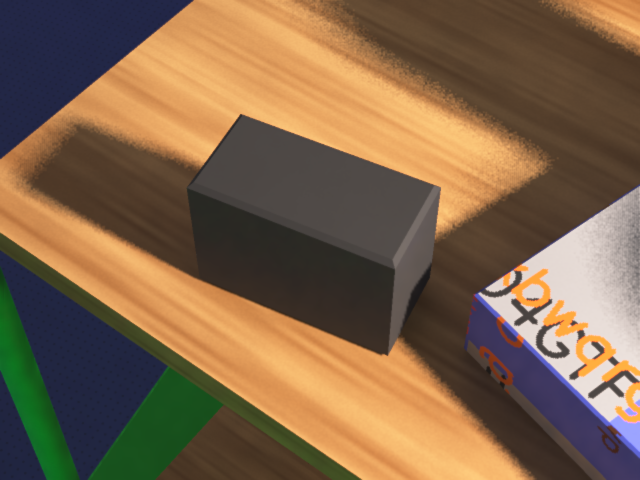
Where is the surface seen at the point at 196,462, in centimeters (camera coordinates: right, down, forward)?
(-6.3, 11.3, 59.6)

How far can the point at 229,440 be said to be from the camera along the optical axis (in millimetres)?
604

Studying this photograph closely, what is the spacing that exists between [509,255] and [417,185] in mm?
53

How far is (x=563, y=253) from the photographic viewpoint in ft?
1.010

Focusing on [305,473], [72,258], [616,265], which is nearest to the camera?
[616,265]

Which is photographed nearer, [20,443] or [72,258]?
[72,258]

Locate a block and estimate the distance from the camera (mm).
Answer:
[314,231], 293 mm

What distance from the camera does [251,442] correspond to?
0.603 metres

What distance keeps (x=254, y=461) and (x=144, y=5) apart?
159.5cm

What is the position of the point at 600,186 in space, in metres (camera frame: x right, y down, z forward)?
(0.085, -0.016, 0.357)

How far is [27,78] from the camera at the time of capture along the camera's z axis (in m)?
1.968

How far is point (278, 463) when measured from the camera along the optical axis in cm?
59.6

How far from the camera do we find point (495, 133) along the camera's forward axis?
1.215ft

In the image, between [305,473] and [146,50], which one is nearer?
[146,50]

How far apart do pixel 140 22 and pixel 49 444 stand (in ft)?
5.446

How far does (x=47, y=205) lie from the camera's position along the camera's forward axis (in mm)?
353

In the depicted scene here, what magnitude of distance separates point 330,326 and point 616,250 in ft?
0.259

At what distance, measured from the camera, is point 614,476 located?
0.287 m
